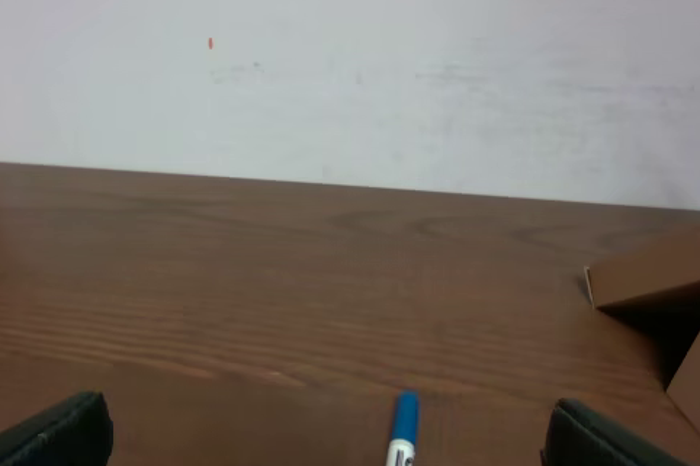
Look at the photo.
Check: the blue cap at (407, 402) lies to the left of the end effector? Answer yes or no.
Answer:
No
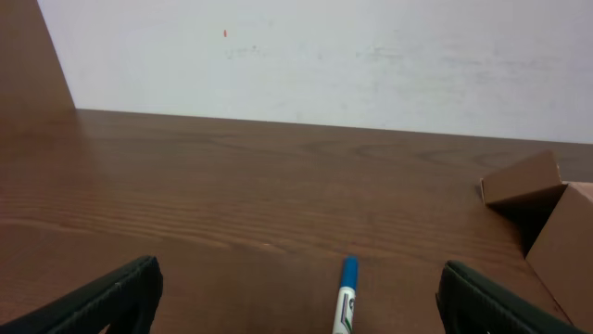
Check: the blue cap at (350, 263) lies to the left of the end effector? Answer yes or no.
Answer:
No
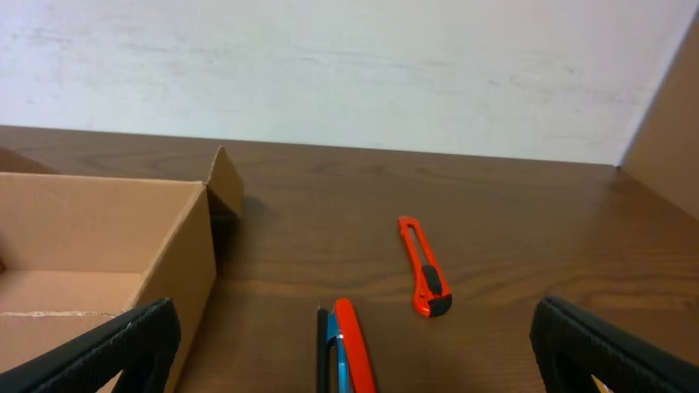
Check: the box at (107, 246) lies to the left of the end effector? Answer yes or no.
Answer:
Yes
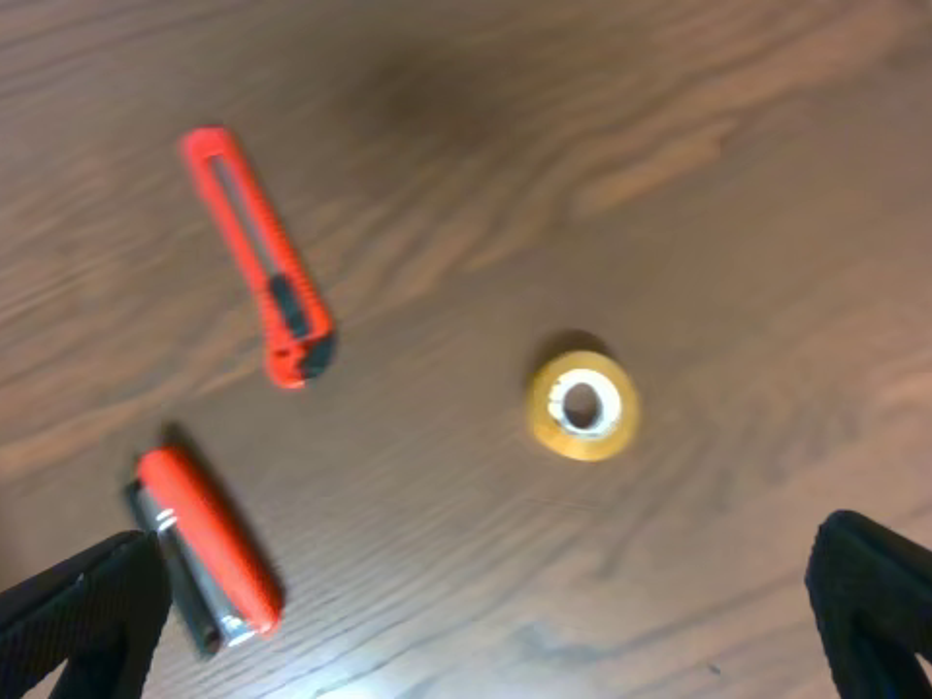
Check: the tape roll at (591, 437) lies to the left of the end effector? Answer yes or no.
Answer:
No
